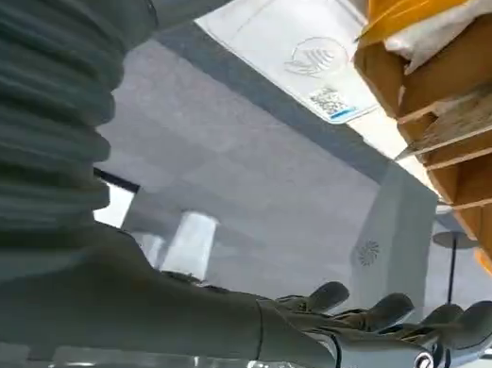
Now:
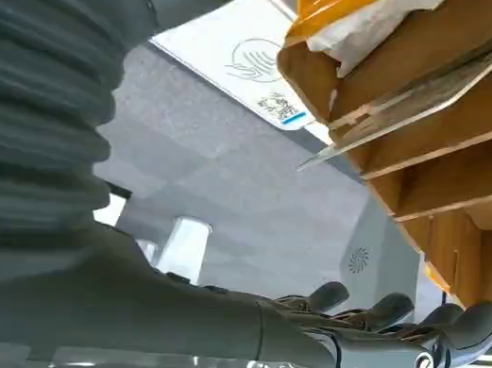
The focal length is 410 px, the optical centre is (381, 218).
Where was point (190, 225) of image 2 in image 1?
[197, 219]
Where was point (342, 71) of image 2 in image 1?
[409, 69]
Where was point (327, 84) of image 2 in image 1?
[395, 81]
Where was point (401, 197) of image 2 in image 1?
[458, 188]
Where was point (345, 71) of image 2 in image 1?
[412, 69]
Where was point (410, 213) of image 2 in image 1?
[465, 203]
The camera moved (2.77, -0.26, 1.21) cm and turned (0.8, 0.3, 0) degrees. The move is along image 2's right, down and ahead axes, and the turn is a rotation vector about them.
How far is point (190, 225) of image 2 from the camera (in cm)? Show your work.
Same point in image 1: (197, 219)
Lens distortion: small
Corrected for the turn = (197, 219) rotated by (-0.8, -0.3, 0) degrees = (194, 225)
Shift in x = 194 − 190 = 4 px, too small to triangulate
Estimated depth ≈ 273.1 cm
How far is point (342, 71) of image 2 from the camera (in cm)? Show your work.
Same point in image 1: (409, 69)
Lens distortion: small
Corrected for the turn = (409, 69) rotated by (-0.8, -0.3, 0) degrees = (407, 75)
Shift in x = 407 − 342 = 65 px
Pixels from centre = 407 − 381 = 26 px
Depth = (focal length × move right − pixels from centre × move ahead) / shift = (410 × 2.77 − 26 × 1.21) / 65 = (1135.7 − 31.46) / 65 = 1104.24 / 65 = 17.0 cm
